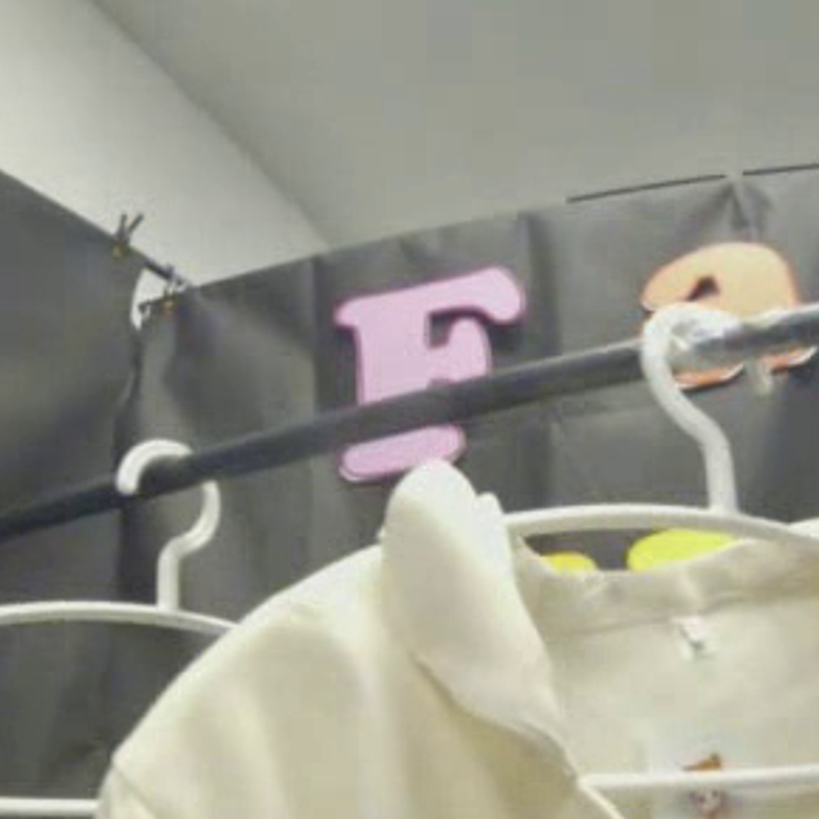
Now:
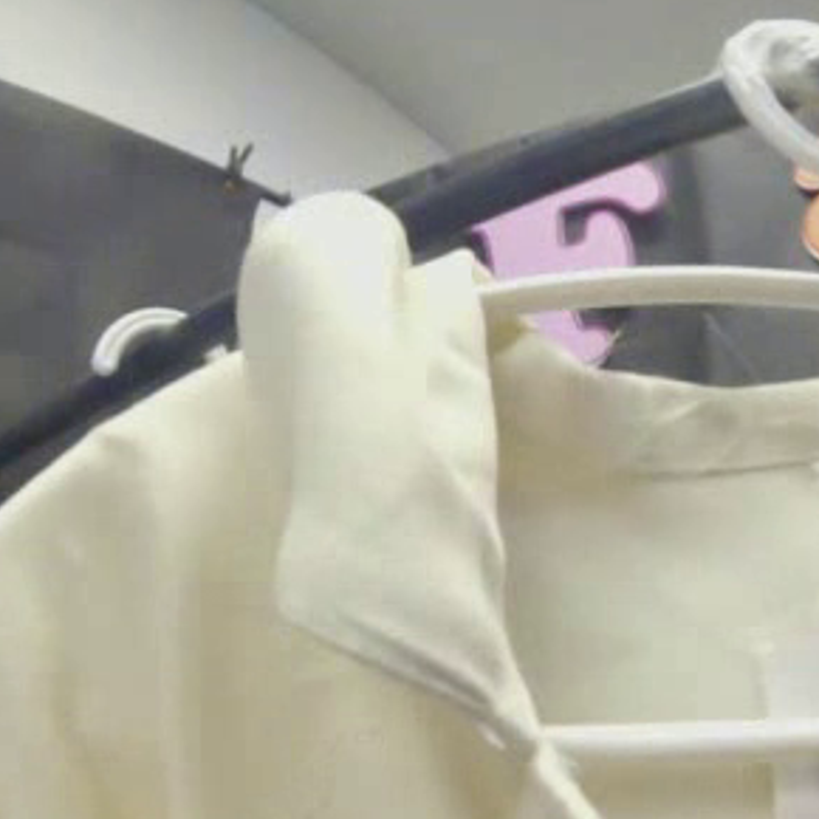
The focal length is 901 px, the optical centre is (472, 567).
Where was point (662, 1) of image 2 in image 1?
[546, 89]
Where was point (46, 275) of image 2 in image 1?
out of view
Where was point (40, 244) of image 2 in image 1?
out of view
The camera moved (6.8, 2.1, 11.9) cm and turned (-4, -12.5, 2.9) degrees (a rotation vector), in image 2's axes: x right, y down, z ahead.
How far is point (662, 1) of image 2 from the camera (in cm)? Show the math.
In image 1: (546, 89)
Lens distortion: too large to triangulate
Depth by eye ~ 193.5 cm
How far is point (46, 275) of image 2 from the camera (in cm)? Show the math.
In image 1: out of view, so can't triangulate
Depth by eye ~ 105.4 cm
